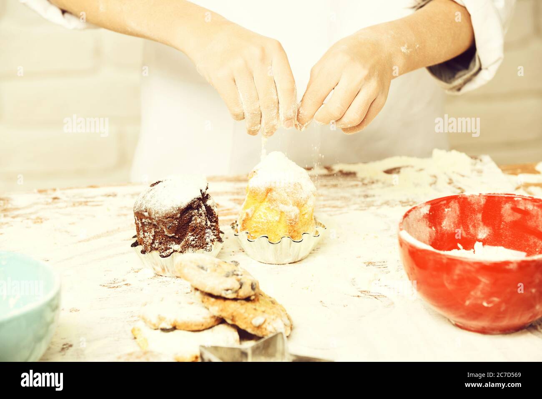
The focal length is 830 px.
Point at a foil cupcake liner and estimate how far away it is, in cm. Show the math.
Position in the image: (171, 260)
Edge pixels: (144, 263), (222, 248)
Apparent size = sqrt((222 - 144)**2 + (263 - 248)**2) = 79 px
Real size ~ 6.3 cm
Depth = focal length * real size / apparent size = 830 * 6.3 / 79 = 66.2 cm
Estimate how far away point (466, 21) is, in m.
0.847
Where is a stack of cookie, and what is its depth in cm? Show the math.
Position in the image: (209, 311)
Edge pixels: (131, 329), (274, 299)
Apparent size = sqrt((274 - 131)**2 + (329 - 299)**2) = 146 px
Real size ~ 9.8 cm
Depth = focal length * real size / apparent size = 830 * 9.8 / 146 = 55.7 cm
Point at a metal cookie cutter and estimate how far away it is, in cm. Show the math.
Position in the image: (254, 352)
Edge pixels: (199, 353), (330, 360)
Apparent size = sqrt((330 - 199)**2 + (360 - 353)**2) = 131 px
Real size ~ 8.3 cm
Depth = focal length * real size / apparent size = 830 * 8.3 / 131 = 52.6 cm
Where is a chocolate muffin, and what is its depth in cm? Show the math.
Position in the image: (176, 217)
Edge pixels: (135, 222), (216, 210)
Apparent size = sqrt((216 - 135)**2 + (222 - 210)**2) = 82 px
Real size ~ 6.5 cm
Depth = focal length * real size / apparent size = 830 * 6.5 / 82 = 65.8 cm
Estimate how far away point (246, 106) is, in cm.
70.9
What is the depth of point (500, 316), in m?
0.546
